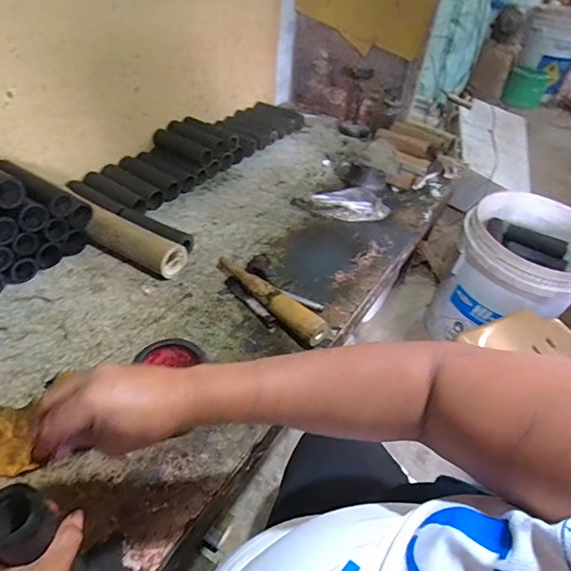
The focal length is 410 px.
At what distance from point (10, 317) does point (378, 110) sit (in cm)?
129.4

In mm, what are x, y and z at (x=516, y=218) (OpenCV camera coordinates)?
(781, -225, 1395)

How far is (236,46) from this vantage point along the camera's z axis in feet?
4.130

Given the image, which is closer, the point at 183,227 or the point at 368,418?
the point at 368,418

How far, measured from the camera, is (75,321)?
74.4 cm

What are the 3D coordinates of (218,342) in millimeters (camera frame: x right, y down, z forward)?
(-119, 101, 732)

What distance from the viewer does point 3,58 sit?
79.5cm

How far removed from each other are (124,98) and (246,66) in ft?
1.565

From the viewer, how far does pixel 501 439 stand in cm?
28.3

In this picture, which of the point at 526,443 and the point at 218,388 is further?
the point at 218,388

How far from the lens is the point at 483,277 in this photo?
1241 millimetres

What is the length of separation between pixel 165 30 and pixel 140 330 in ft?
2.572

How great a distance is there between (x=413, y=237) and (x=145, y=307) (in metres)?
0.700

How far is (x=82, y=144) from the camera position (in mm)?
1007

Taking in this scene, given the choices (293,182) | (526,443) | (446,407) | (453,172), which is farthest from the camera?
(453,172)

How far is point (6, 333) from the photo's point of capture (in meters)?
0.715

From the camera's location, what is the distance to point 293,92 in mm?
1640

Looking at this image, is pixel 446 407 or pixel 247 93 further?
pixel 247 93

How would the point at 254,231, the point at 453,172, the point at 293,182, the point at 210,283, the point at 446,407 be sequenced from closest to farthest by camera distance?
1. the point at 446,407
2. the point at 210,283
3. the point at 254,231
4. the point at 293,182
5. the point at 453,172

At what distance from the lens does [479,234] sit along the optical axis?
1.188 meters

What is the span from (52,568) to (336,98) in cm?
157.9

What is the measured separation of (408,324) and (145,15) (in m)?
1.314

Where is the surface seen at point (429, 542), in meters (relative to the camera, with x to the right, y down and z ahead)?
(0.099, 0.177, 0.285)
